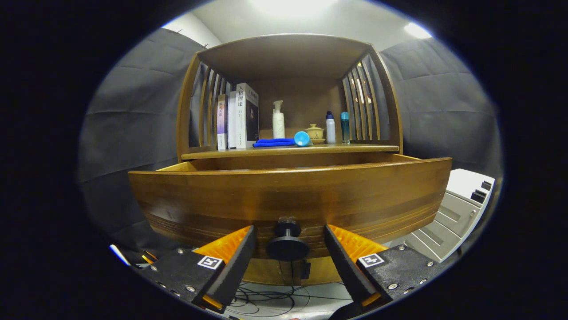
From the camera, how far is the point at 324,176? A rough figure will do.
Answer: 0.13 metres
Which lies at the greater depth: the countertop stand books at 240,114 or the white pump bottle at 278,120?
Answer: The white pump bottle
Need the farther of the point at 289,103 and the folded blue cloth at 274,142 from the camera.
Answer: The point at 289,103
